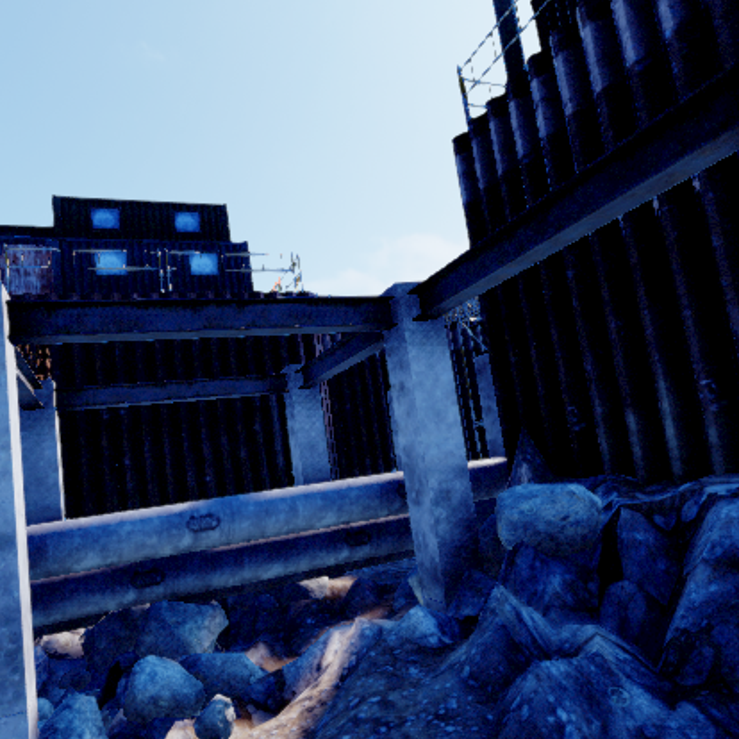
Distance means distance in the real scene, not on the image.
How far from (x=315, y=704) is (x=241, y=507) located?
3.13 meters

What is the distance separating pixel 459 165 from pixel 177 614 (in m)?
8.61

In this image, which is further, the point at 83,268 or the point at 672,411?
the point at 83,268

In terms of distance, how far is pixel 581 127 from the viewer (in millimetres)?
7795

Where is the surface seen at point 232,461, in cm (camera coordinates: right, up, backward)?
(-384, -259, -1563)

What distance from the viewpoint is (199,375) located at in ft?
51.2

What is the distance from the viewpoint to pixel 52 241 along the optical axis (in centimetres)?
1709

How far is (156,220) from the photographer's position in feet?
69.0

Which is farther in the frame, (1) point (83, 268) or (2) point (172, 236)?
(2) point (172, 236)

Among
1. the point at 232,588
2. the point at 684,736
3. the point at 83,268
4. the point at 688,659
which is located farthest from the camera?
the point at 83,268

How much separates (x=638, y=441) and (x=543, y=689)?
4.45 metres

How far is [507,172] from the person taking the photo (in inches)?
360

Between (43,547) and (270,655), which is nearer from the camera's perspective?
(43,547)

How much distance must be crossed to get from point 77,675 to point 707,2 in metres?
11.2

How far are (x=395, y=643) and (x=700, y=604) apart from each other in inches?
108

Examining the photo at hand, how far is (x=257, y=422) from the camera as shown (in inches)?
630

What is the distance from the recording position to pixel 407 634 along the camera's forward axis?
5583 millimetres

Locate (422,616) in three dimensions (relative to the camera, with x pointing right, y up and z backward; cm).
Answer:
(53, -257, -583)

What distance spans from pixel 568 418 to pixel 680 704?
500 cm

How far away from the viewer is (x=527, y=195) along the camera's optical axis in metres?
8.70

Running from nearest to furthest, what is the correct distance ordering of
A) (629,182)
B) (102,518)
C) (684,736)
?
(684,736)
(629,182)
(102,518)

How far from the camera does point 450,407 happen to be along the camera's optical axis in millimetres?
7322

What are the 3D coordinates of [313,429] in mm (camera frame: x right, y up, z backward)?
(-1198, -1262, -11750)
